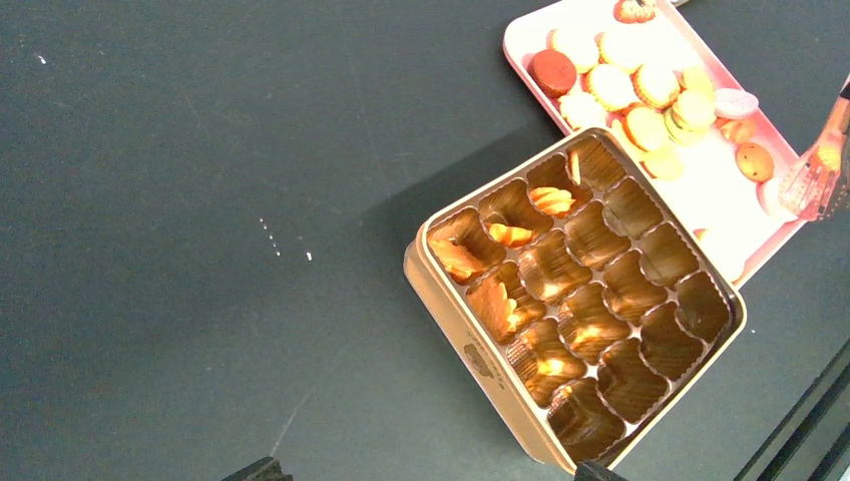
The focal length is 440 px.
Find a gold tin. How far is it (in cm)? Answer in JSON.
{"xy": [588, 315], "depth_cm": 31.0}
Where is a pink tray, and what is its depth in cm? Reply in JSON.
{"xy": [710, 197], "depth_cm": 40.2}
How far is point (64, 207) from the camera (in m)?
0.27
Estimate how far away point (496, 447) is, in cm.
29.1
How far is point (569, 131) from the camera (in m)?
0.37
